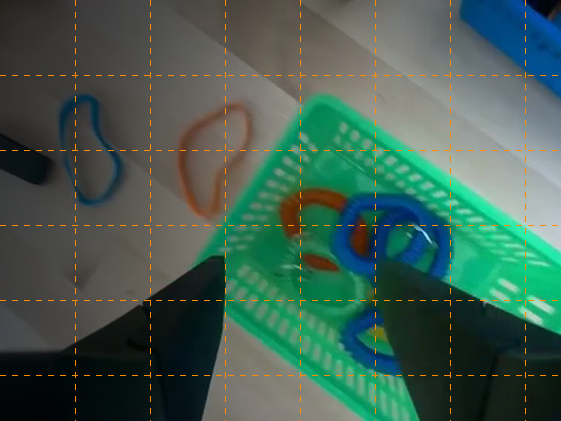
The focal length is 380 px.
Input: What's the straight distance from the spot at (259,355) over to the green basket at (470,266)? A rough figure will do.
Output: 14 cm
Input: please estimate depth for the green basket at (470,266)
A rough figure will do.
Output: 22 cm
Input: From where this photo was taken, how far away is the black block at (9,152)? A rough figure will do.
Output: 24 cm
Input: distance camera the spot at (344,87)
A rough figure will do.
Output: 23 cm
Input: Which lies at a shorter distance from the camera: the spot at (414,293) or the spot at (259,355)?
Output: the spot at (414,293)
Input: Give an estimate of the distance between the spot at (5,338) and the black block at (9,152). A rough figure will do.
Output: 13 cm
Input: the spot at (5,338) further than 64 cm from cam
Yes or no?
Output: no
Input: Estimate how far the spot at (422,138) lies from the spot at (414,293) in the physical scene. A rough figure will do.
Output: 16 cm
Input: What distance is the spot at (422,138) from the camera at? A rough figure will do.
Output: 22 cm
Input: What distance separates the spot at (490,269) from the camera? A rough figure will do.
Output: 22 cm
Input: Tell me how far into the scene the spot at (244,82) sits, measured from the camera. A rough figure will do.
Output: 23 cm
